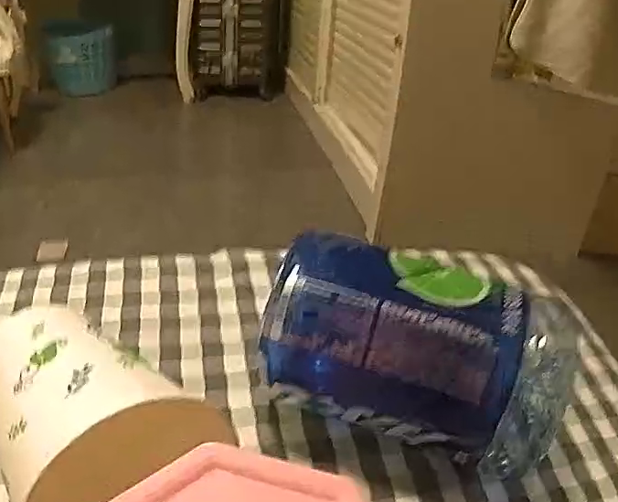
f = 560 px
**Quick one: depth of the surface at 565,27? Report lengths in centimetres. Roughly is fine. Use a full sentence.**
The range from the camera to the surface at 565,27 is 104 cm.

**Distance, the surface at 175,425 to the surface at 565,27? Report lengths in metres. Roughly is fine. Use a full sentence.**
The segment joining the surface at 175,425 and the surface at 565,27 has a length of 1.20 m.

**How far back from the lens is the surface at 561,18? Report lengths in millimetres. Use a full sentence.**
The surface at 561,18 sits 1031 mm from the camera.

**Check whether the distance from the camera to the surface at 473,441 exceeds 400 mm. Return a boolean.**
False

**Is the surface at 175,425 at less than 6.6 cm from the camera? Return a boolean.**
False

